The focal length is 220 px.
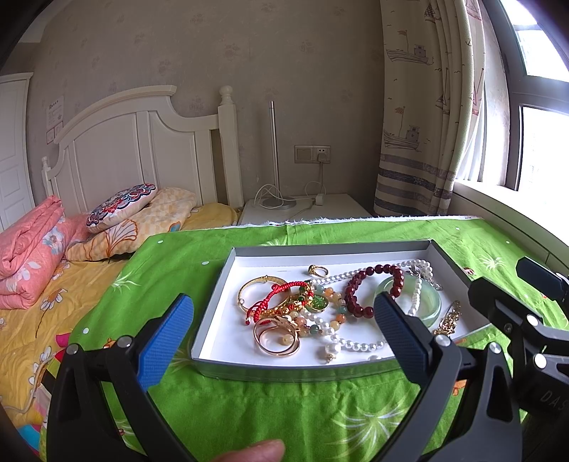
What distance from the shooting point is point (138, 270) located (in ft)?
0.944

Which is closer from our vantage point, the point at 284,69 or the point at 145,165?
the point at 284,69

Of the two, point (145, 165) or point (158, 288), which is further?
point (145, 165)

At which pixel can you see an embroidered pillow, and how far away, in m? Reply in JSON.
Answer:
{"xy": [120, 206], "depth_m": 0.668}

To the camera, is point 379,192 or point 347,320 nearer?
point 347,320

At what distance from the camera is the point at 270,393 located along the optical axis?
0.453ft

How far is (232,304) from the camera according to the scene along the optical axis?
229 millimetres

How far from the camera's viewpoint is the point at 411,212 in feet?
2.463

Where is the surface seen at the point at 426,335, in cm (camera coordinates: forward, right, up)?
(6.6, 5.6, -4.0)

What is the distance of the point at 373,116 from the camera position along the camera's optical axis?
3.000ft

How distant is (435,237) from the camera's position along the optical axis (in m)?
0.340

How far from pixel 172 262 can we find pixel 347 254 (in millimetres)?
262

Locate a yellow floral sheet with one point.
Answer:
(28, 320)

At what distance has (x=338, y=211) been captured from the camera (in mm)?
858

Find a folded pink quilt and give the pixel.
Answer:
(32, 245)

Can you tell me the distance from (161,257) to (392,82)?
955mm

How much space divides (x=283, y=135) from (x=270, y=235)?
74.5cm

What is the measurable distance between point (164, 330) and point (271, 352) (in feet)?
0.392

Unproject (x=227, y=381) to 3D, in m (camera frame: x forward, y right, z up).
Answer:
(0.148, -0.047, -0.122)

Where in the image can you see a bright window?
(540, 141)

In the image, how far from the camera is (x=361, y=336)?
0.182 meters
